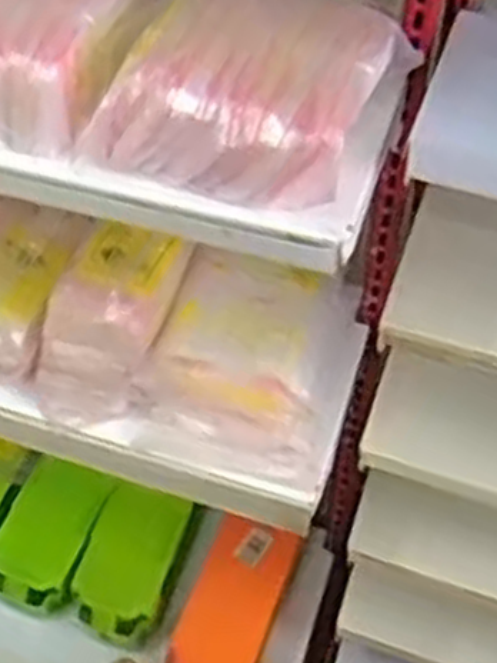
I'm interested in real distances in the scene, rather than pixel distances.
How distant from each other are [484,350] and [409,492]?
0.23 m

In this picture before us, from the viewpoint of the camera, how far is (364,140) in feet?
2.64

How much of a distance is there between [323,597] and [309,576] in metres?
0.03

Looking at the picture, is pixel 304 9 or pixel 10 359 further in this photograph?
pixel 10 359

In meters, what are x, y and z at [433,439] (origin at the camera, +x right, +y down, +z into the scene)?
(0.166, 0.095, 0.994)

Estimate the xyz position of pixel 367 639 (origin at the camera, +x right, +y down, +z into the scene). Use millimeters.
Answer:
(138, 358, 1325)

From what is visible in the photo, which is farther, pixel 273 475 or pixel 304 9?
pixel 273 475

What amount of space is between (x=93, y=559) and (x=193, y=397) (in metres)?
0.49

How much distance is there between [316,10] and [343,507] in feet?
2.84

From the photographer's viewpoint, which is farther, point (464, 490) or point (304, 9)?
point (464, 490)

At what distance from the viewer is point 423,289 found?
92.0 cm

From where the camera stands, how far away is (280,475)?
1010mm

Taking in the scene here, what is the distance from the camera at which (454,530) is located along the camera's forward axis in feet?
3.55

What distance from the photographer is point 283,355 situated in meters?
0.99

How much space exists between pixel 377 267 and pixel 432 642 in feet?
1.54

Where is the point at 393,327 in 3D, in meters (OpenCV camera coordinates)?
(0.120, -0.005, 0.898)

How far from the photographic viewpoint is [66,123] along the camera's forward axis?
76.0 centimetres

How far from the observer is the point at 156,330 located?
0.96 metres

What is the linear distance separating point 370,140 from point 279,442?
32.0 cm

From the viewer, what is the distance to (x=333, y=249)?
2.444ft

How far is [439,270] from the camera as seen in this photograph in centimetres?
93.6
